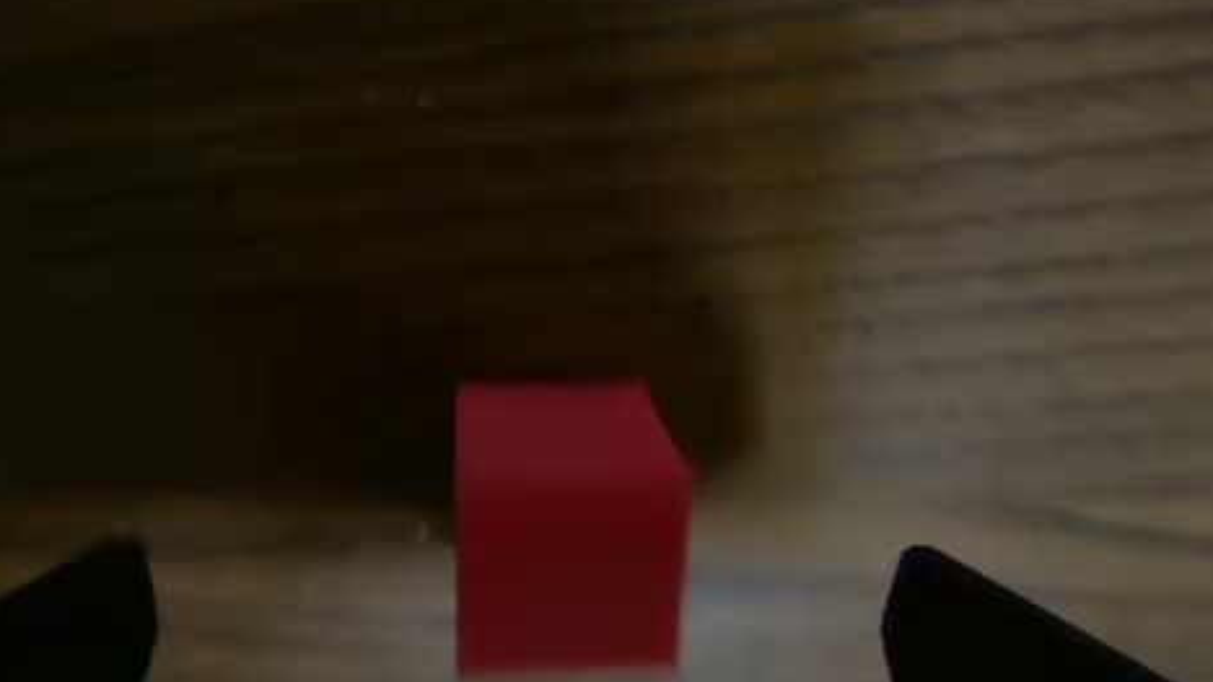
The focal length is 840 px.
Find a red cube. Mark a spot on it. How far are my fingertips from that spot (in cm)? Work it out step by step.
Where the fingertips would meet: pixel (512, 595), depth ≈ 9.7 cm
Red cube: pixel (568, 522), depth ≈ 9.2 cm
Ahead = object depth − fingertip depth = 9.2 − 9.7 = -0.5 cm
Right of the fingertips ≈ 0.6 cm
Down from the fingertips ≈ -1.0 cm
Distance = √(ahead² + right² + down²) = √((-0.5)² + 0.6² + (-1.0)²) = 1.3 cm
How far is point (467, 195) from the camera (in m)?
0.109
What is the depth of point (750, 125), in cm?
11.0
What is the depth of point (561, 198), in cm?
11.0
